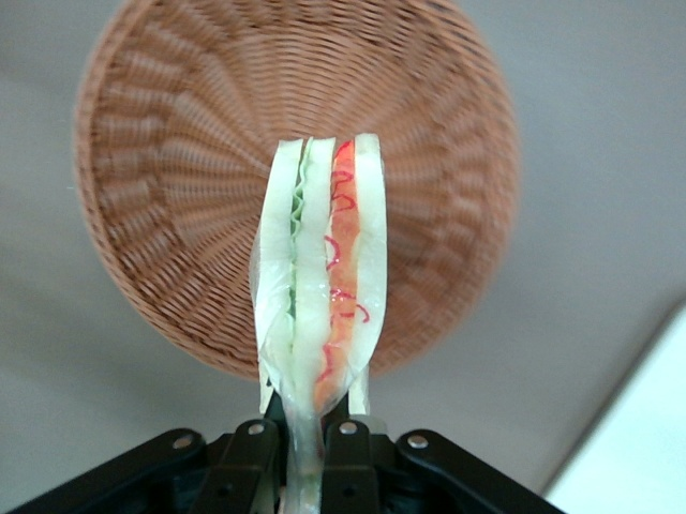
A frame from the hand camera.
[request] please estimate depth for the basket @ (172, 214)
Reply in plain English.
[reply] Its depth is about 33.3 cm.
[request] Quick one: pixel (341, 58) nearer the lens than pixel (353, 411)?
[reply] no
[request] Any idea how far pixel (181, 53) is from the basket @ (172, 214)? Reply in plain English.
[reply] The distance is about 11.9 cm.
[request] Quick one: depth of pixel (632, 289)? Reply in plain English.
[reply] 32.7 cm, roughly.
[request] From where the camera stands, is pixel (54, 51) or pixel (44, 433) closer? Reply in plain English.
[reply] That's pixel (54, 51).
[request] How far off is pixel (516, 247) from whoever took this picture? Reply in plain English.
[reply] It's 32.6 cm away.
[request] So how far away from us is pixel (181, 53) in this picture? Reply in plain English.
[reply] Approximately 28.6 cm.
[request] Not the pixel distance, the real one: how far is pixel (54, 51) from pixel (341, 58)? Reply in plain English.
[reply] They're about 22.0 cm apart.
